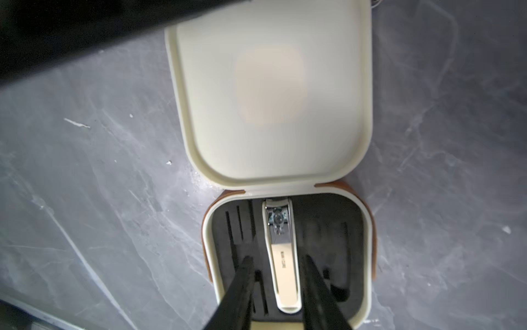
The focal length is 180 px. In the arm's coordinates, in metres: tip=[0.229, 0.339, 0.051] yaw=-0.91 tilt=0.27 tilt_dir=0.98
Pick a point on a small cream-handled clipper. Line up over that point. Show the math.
Small cream-handled clipper: at (279, 221)
Spot straight below the gripper: (271, 237)
Error right in the picture ≈ 0.004 m
Error up in the picture ≈ 0.010 m
Picture right, in the arm's axes = (cos(yaw), sin(yaw)) = (cos(-0.91), sin(-0.91)) = (0.614, -0.790)
Picture up, in the arm's axes = (-sin(yaw), cos(yaw)) = (0.790, 0.614)
Move = error right * picture right + error up * picture up = 0.004 * (0.614, -0.790) + 0.010 * (0.790, 0.614) = (0.010, 0.003) m
Goal = tip + move = (0.229, 0.339) + (0.010, 0.003) = (0.239, 0.342) m
Length of the move = sqrt(0.010^2 + 0.003^2) = 0.010 m
Lined up before moving (within 0.02 m)? 0.010 < 0.02, so yes
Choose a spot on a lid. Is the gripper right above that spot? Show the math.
Lid: at (271, 62)
Spot straight below the gripper: (271, 237)
Error right in the picture ≈ -0.002 m
Error up in the picture ≈ 0.100 m
Picture right, in the arm's axes = (cos(yaw), sin(yaw)) = (cos(-0.91), sin(-0.91)) = (0.614, -0.790)
Picture up, in the arm's axes = (-sin(yaw), cos(yaw)) = (0.790, 0.614)
Move = error right * picture right + error up * picture up = -0.002 * (0.614, -0.790) + 0.100 * (0.790, 0.614) = (0.078, 0.063) m
Goal = tip + move = (0.229, 0.339) + (0.078, 0.063) = (0.307, 0.402) m
Length of the move = sqrt(0.078^2 + 0.063^2) = 0.100 m
Lined up (within 0.02 m)? 0.100 >= 0.02, so no
